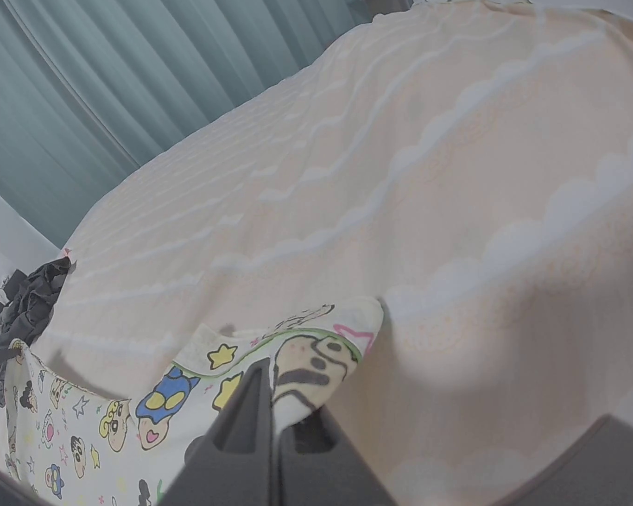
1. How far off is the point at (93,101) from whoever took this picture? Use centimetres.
85.5 cm
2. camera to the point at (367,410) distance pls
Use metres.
0.102 m
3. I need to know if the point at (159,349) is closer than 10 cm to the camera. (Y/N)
N
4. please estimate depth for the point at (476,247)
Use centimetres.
9.6 cm
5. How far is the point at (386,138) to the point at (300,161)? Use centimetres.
12.7 cm
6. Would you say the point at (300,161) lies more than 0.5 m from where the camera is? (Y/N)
N
